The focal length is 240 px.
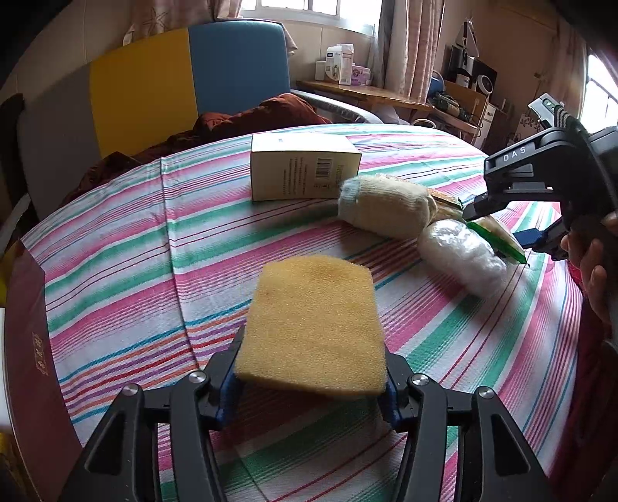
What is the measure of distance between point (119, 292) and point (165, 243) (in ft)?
0.180

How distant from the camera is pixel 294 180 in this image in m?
0.199

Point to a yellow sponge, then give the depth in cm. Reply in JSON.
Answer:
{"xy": [313, 328], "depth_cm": 8.6}

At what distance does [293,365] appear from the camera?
77 mm

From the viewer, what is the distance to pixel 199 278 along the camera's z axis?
144 mm

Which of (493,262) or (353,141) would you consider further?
(353,141)

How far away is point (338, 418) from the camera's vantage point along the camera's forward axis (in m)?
0.095

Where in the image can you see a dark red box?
(27, 347)

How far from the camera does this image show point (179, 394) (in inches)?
2.48

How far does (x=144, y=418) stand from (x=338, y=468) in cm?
8.2

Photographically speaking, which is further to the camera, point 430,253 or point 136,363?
point 430,253

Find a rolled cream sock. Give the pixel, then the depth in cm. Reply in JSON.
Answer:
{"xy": [386, 206], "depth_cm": 15.7}

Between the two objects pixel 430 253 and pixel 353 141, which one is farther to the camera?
pixel 353 141

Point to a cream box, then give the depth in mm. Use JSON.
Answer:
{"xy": [304, 170], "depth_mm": 192}

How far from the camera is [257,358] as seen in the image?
79 mm

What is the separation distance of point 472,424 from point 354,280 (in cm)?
8.0

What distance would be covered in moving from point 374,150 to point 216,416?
14.59 inches

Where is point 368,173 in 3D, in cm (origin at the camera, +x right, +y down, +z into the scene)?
(7.4, -11.8, 26.4)

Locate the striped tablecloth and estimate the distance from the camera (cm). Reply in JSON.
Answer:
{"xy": [128, 247], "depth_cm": 15.8}

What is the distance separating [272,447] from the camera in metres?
0.083

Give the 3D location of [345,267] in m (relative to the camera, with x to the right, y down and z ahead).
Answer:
(0.019, -0.001, 0.113)

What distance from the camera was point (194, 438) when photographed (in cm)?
4.7
